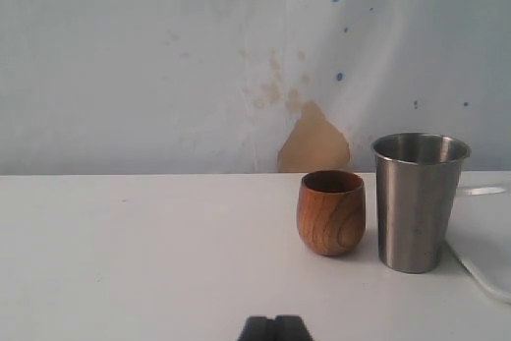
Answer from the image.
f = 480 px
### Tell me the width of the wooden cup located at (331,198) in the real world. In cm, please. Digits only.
6.9

